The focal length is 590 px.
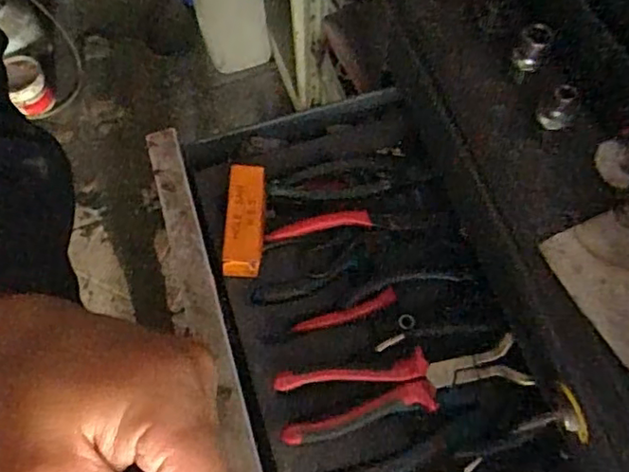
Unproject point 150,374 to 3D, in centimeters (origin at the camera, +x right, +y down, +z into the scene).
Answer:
(-5.6, 4.8, 20.4)

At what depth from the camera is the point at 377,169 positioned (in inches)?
18.99

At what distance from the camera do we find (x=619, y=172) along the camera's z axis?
36.4 centimetres

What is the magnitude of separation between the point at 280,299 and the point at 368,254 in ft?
0.250

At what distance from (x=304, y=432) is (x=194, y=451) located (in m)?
0.191

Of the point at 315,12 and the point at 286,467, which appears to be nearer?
the point at 286,467

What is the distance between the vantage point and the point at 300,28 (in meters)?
1.262

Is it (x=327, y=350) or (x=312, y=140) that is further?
(x=312, y=140)

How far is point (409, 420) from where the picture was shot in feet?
1.329

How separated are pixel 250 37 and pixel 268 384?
1327 mm

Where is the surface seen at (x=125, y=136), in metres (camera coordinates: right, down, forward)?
(-0.544, -0.288, 1.708)

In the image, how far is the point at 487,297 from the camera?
1.379 ft

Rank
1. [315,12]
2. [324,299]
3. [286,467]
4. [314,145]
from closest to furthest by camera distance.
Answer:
[286,467] < [324,299] < [314,145] < [315,12]

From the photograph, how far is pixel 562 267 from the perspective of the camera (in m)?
0.331

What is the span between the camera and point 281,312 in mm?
440

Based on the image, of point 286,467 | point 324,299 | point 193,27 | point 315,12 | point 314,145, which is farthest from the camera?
point 193,27

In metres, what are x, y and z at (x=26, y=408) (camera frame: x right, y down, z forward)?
(-0.095, 0.057, 0.196)

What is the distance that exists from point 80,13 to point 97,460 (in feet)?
6.705

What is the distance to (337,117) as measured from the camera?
0.502 m

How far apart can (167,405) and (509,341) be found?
270 mm

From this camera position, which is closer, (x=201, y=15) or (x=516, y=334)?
(x=516, y=334)

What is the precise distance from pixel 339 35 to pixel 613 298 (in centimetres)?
71.1

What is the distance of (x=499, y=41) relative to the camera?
1.392 feet
